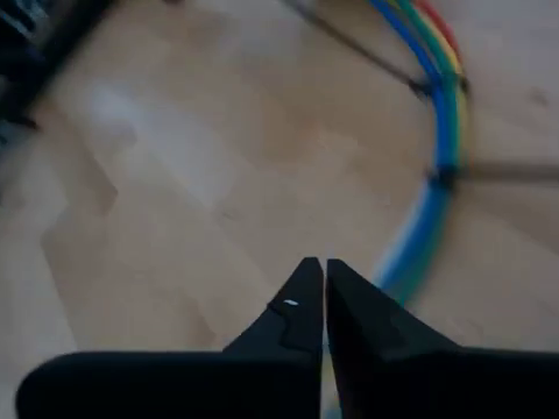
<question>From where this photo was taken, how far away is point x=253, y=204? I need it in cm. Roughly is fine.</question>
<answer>The depth is 23 centimetres.</answer>
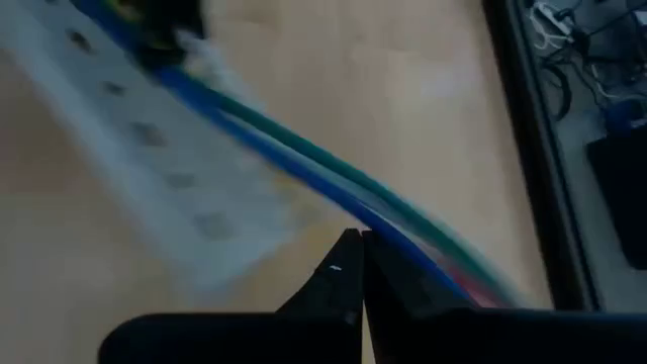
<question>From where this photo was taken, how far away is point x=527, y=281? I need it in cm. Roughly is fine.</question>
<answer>The depth is 21 centimetres.</answer>
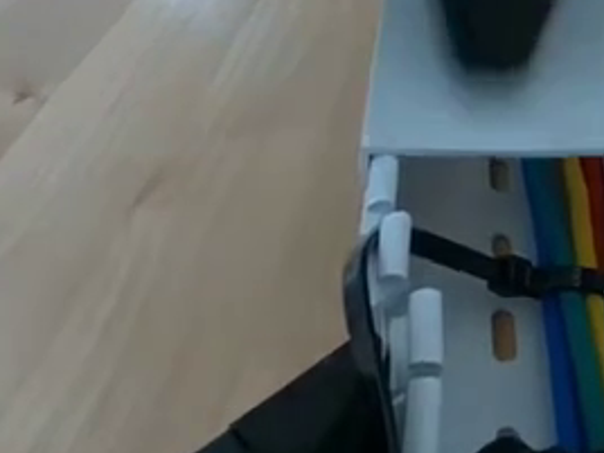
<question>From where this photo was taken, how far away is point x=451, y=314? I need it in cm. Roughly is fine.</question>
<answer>The depth is 15 centimetres.</answer>
